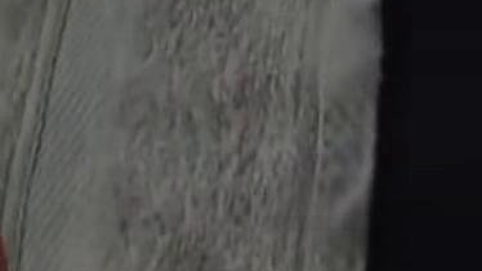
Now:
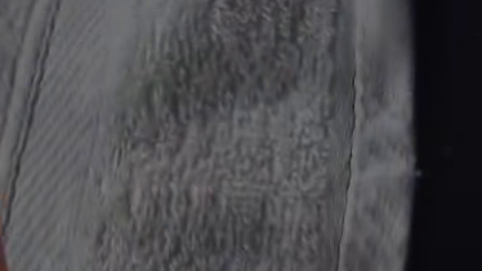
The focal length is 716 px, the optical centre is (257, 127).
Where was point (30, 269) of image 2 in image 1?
[92, 9]
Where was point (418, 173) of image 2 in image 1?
out of view
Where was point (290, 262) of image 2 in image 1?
out of view
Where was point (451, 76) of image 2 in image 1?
out of view
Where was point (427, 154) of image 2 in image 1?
out of view
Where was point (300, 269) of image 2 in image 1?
out of view
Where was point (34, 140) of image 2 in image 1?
out of view
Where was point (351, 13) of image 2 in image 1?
out of view
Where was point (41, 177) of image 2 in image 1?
out of view
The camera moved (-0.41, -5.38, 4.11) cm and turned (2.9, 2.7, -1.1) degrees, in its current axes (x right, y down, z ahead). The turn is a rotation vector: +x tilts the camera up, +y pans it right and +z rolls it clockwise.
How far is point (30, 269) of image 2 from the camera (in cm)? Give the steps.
Same point in image 1: (92, 9)
Lens distortion: too large to triangulate
Depth ~ 14.4 cm
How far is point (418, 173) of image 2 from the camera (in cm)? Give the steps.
Same point in image 1: out of view, so can't triangulate
Depth ~ 14.5 cm
